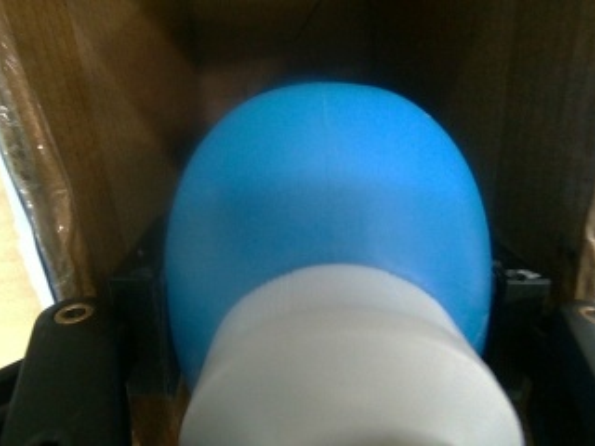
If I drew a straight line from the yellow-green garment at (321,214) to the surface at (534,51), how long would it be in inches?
I'd need a view that shows the yellow-green garment, and this one doesn't.

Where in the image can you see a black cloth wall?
I can't tell, because I don't see any black cloth wall.

How far from the camera would you say the surface at (322,236) is in inches?
Approx. 2.7 inches

Depth of the surface at (294,56) from the viewer in inches?
Approx. 8.4 inches

Please report the distance between the lens and the blue bulb at (331,196). [inches]
Approx. 2.7 inches

